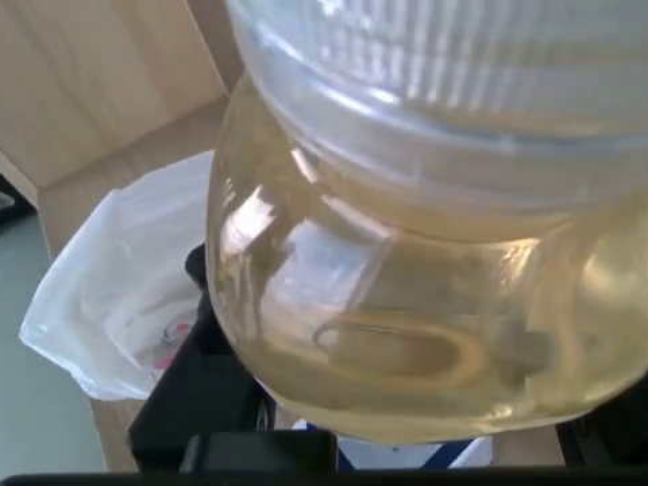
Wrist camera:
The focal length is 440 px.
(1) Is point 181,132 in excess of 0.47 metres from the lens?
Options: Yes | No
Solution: Yes
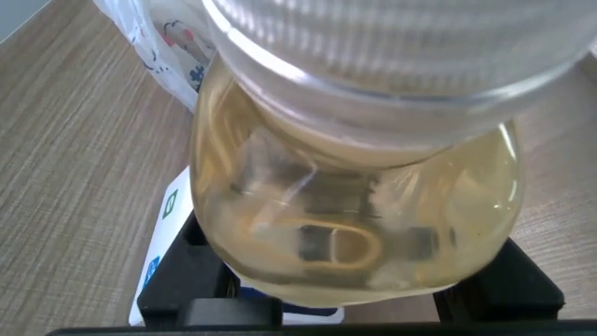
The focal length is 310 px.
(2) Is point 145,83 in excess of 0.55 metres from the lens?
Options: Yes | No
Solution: No
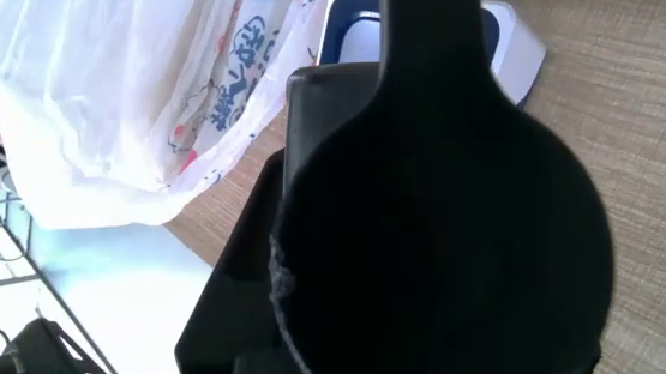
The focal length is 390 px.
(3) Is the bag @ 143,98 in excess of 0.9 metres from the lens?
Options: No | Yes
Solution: No
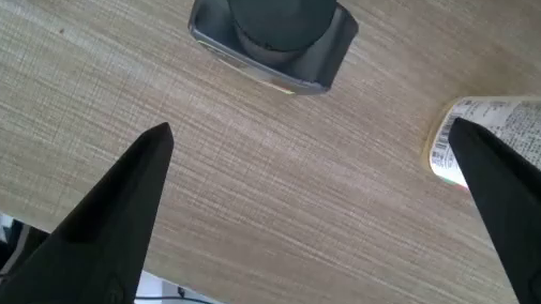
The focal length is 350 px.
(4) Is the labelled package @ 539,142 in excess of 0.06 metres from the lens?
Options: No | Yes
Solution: Yes
